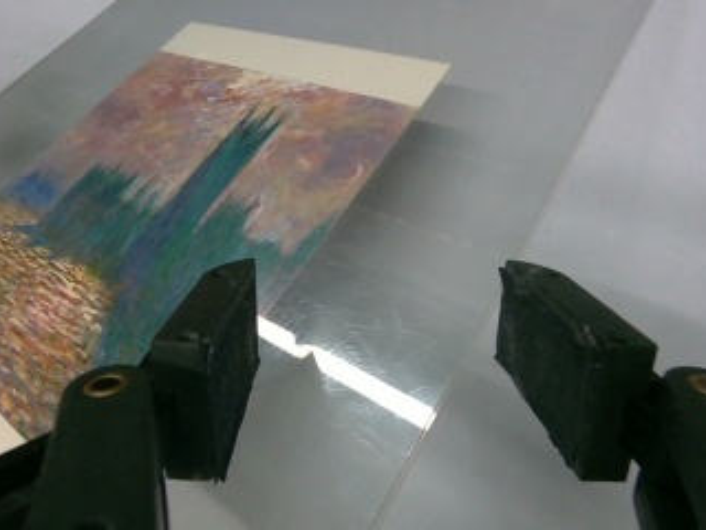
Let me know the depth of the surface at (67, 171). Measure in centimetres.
Looks like 17.3 cm.
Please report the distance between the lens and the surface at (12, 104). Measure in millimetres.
Maybe 291 mm.
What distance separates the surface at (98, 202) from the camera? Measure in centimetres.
That's 15.8 cm.
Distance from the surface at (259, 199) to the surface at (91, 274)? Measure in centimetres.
roughly 5.4 cm
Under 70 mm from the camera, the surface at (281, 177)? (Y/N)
N
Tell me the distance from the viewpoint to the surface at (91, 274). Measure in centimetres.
It's 13.9 cm away.
